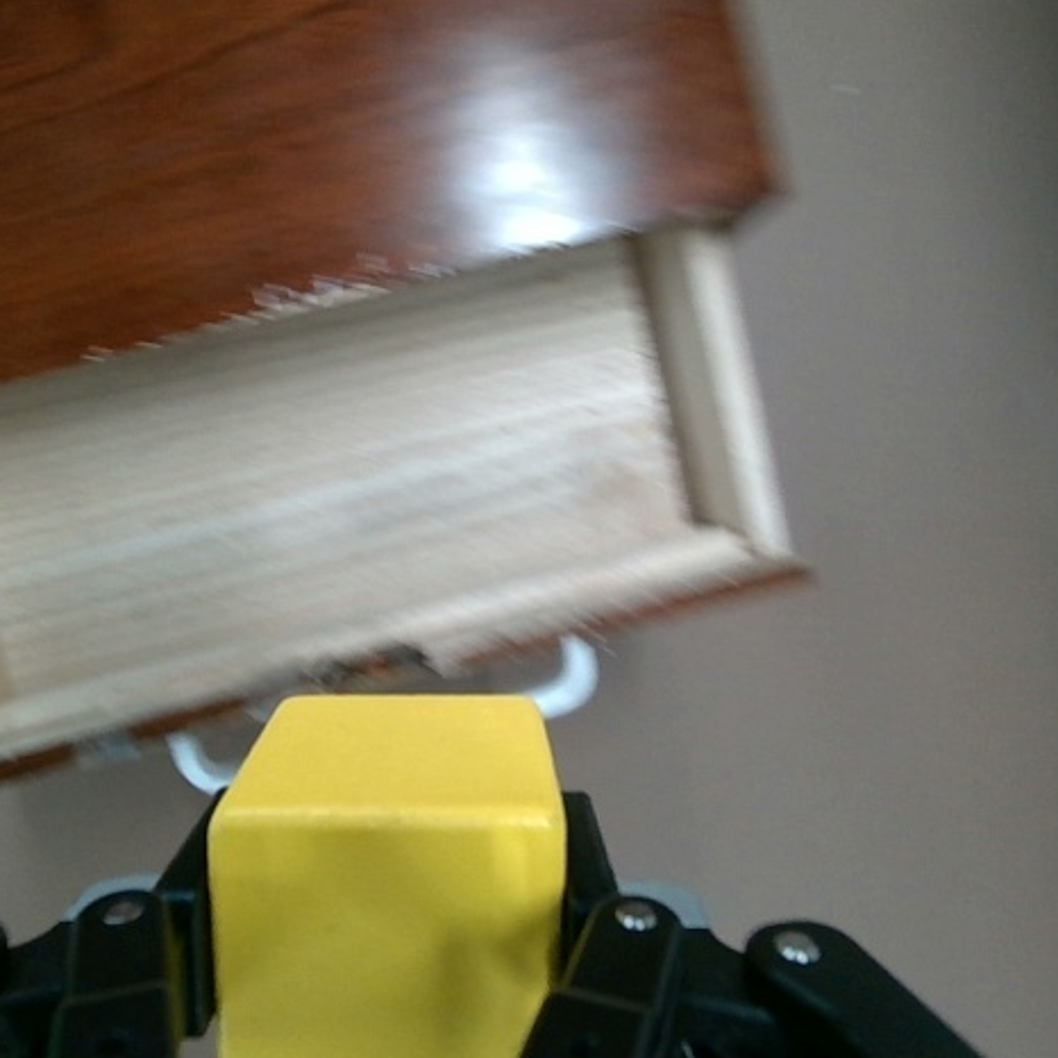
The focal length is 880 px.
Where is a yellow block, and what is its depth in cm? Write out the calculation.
Pixel: (387, 834)
Edges: (212, 877), (564, 877)
Size in pixels = 564 - 212 = 352 px
Real size ~ 4.9 cm
Depth = focal length * real size / size in pixels = 880 * 4.9 / 352 = 12.2 cm
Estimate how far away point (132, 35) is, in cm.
27.1
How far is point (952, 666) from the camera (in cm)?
51.7
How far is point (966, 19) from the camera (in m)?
0.517
